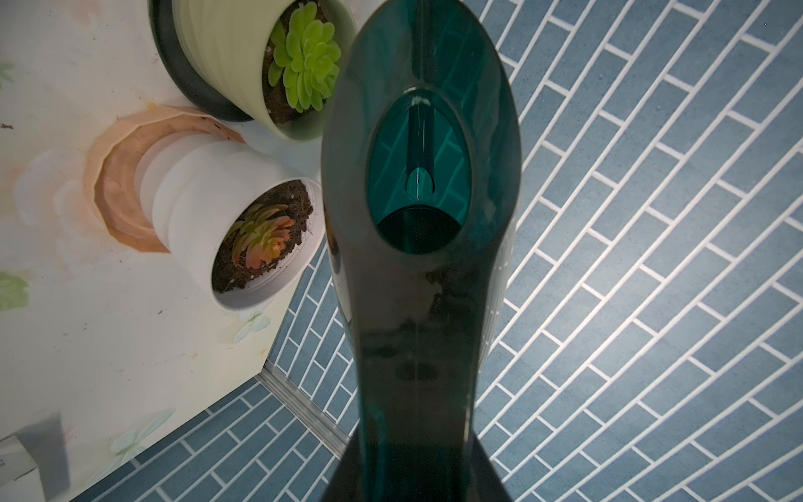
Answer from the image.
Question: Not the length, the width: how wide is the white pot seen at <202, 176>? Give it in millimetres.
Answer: approximately 104 millimetres

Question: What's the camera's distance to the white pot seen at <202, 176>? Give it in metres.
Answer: approximately 0.210 metres

